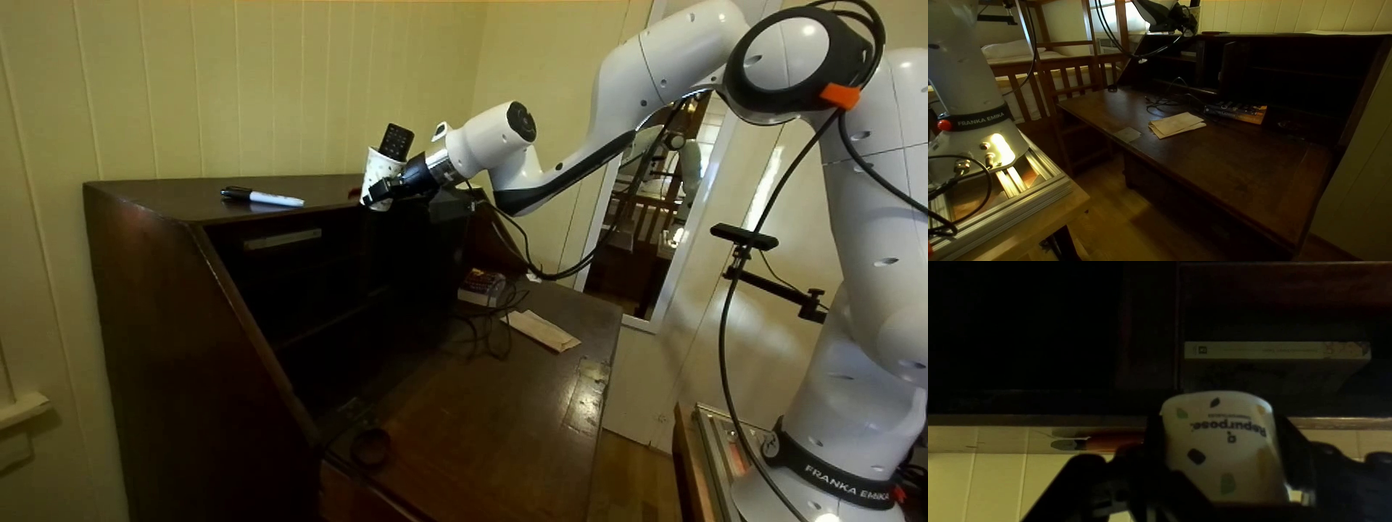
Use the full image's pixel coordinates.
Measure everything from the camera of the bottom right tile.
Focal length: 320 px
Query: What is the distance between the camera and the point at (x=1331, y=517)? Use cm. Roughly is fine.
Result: Roughly 8 centimeters
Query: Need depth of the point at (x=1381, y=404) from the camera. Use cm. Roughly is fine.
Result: Roughly 19 centimeters
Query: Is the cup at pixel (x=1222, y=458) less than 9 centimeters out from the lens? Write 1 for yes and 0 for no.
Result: 0
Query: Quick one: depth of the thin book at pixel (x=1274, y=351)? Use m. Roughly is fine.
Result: Roughly 0.37 meters
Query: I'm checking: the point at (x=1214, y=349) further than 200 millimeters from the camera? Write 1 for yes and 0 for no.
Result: 1
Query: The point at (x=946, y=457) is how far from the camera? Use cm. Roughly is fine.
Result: Roughly 45 centimeters
